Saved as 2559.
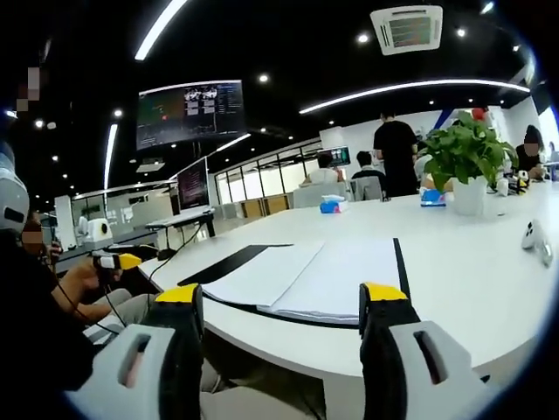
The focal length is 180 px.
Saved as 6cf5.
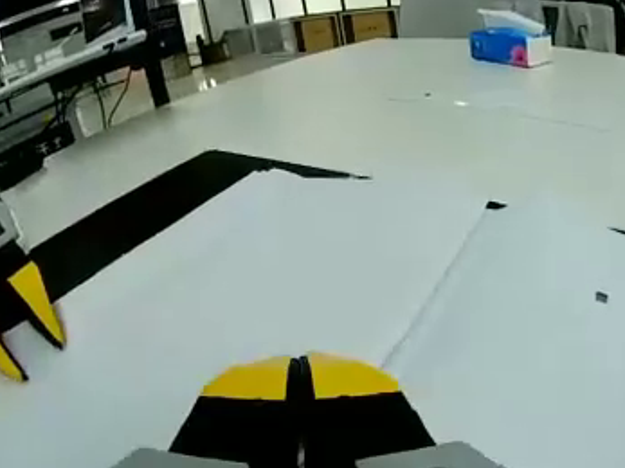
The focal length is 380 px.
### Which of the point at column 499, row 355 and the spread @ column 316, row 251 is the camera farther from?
the spread @ column 316, row 251

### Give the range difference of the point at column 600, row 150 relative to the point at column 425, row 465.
The gap is 196 mm.

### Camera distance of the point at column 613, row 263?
Estimated at 144 mm.

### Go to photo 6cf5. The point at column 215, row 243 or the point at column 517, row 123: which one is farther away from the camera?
The point at column 517, row 123 lies farther out.

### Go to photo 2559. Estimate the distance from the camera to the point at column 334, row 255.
400 mm, roughly.

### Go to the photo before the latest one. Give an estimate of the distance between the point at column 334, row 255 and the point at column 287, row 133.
~5188 mm

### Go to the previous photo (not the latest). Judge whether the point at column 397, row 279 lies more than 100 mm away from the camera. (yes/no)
Yes.

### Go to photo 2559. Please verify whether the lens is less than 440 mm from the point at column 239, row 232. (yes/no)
No.

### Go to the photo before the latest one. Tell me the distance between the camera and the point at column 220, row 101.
Roughly 838 mm from the viewpoint.

